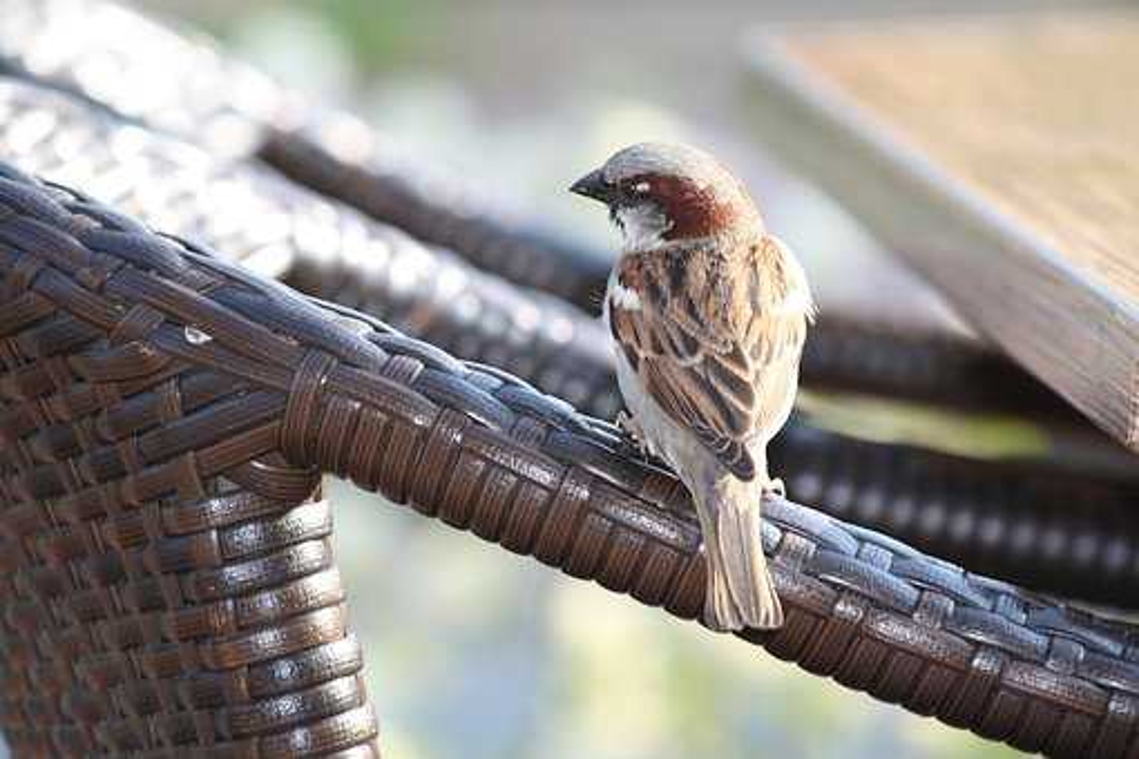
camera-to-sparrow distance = 32.9 inches
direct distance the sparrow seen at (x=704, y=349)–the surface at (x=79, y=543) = 6.6 inches
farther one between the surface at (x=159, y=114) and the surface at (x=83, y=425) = The surface at (x=159, y=114)
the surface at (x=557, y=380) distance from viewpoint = 41.3 inches
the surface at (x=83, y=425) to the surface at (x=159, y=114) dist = 15.3 inches
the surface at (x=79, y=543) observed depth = 32.3 inches
